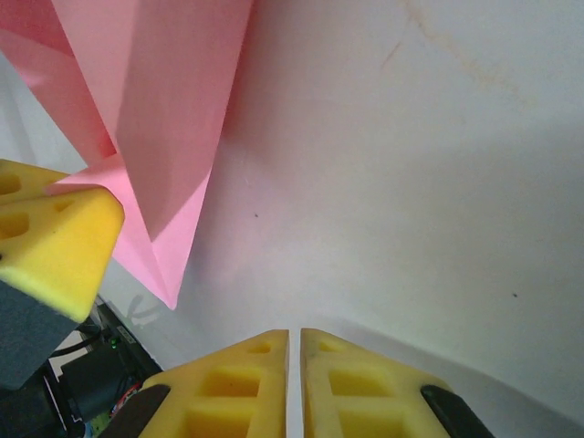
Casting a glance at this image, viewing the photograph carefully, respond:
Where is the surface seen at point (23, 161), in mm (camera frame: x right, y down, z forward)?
(-404, -86, 537)

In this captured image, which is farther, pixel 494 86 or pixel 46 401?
pixel 46 401

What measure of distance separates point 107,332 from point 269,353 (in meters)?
0.415

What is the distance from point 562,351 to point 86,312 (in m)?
0.123

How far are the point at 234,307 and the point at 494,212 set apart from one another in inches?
4.94

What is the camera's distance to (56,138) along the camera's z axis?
364mm

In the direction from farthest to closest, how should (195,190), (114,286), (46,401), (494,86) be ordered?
(114,286)
(46,401)
(195,190)
(494,86)

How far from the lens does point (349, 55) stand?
78 millimetres

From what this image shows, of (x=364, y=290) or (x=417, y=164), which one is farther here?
(x=364, y=290)

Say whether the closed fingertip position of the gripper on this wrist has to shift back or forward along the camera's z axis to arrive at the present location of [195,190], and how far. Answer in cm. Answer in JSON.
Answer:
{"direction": "forward", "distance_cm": 2.5}

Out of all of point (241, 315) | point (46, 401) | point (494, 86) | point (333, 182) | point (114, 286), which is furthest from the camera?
point (114, 286)

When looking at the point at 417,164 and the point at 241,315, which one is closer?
the point at 417,164

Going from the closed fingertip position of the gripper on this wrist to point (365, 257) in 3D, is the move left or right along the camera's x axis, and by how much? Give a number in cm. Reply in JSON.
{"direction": "right", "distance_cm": 1.8}

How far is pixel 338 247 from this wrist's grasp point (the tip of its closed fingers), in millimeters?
29

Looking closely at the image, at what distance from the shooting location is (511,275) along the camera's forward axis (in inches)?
2.64

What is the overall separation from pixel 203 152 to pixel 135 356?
325mm

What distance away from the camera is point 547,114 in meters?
0.055

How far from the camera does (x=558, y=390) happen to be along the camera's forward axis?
0.067m

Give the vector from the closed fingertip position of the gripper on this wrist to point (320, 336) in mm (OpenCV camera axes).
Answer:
(6, -6, -9)

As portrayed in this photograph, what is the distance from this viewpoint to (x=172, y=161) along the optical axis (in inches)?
4.07

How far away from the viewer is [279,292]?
13.0 centimetres

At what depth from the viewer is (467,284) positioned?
74 millimetres

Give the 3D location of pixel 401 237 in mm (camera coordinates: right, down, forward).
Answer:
(26, 4, 83)

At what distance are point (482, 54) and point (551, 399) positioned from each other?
0.066 m

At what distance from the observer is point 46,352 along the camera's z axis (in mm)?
113

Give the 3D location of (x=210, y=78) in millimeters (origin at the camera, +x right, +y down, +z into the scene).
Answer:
(-21, -37, 94)

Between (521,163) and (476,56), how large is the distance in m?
0.020
